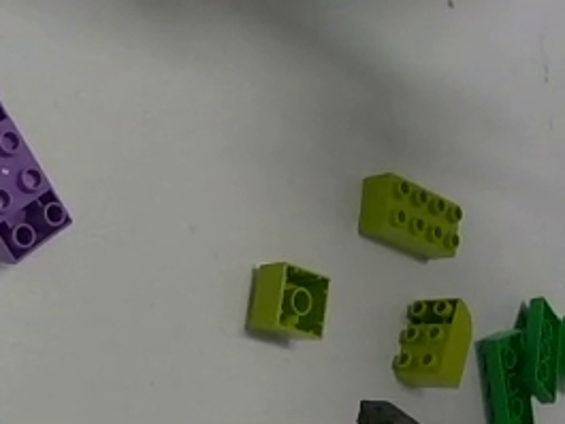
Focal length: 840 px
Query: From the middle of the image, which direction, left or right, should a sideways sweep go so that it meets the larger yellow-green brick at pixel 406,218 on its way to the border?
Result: right
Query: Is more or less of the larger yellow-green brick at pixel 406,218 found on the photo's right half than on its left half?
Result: more
